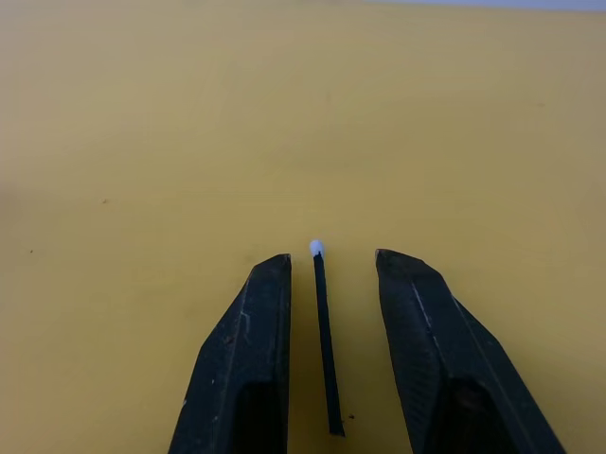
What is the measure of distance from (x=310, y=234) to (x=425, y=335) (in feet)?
0.181

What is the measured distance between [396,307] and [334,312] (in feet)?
0.075

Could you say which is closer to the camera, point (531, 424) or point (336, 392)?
point (531, 424)

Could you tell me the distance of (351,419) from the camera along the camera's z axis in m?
0.081

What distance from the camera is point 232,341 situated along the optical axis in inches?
2.60

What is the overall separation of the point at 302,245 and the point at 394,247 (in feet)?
0.089

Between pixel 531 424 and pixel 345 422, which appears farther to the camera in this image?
pixel 345 422

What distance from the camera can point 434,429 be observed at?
2.51 inches

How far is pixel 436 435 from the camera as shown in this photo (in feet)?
0.211

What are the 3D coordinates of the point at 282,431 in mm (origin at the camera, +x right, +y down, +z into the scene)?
(-4, 37, 67)

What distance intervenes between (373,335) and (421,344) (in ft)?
0.094

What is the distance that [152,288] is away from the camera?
10.2 cm

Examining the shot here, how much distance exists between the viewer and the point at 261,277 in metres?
0.082

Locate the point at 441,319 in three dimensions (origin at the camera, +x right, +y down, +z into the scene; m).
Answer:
(0.025, 0.017, 0.067)

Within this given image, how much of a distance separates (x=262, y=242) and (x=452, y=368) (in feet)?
0.218

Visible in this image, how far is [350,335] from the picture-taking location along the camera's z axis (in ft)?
0.306

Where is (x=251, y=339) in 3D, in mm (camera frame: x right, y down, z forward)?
(-9, 20, 66)

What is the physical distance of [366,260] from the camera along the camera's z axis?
10.7 cm

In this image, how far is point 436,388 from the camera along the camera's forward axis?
61 mm

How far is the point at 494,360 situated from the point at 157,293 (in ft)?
0.270
